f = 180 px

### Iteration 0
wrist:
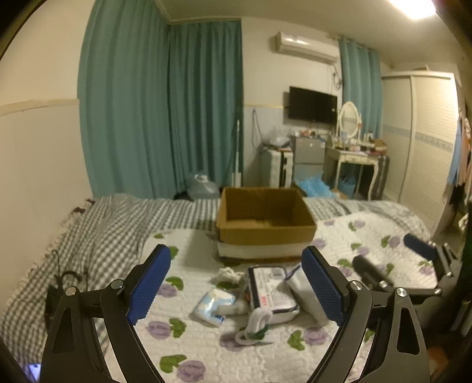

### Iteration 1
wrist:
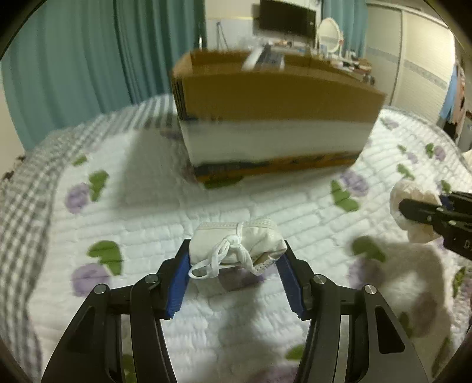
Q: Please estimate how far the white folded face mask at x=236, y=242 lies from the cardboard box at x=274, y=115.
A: 110 millimeters or so.
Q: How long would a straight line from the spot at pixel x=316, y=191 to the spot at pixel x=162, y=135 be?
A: Straight line: 207 millimeters.
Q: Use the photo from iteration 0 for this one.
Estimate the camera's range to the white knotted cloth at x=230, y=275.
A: That's 353 millimeters.
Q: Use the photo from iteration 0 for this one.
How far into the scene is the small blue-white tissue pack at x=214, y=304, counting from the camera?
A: That's 289 millimeters.
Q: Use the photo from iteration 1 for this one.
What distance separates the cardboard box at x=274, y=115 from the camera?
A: That's 142 millimeters.
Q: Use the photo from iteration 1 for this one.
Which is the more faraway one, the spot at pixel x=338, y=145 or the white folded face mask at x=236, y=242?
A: Looks like the spot at pixel x=338, y=145.
